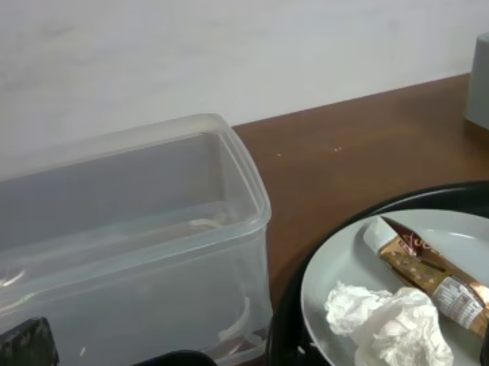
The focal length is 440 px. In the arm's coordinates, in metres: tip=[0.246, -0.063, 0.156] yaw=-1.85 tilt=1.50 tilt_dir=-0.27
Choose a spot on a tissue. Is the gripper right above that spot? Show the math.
Tissue: at (393, 338)
Where the gripper would land: below the image
Offset right in the image ≈ 0.053 m
Offset up in the image ≈ 0.105 m
Image right, in the arm's axes = (cos(yaw), sin(yaw)) = (cos(-1.85), sin(-1.85)) = (-0.276, -0.961)
Image up, in the arm's axes = (-sin(yaw), cos(yaw)) = (0.961, -0.276)
Move = offset right · image right + offset up · image up = 0.053 · (-0.276, -0.961) + 0.105 · (0.961, -0.276) = (0.086, -0.080) m
Target = tip + move = (0.246, -0.063) + (0.086, -0.080) = (0.332, -0.143) m
Length of the move = √(0.086² + (-0.080)²) = 0.117 m
Lined up (within 0.02 m)? 0.117 ≥ 0.02, so no
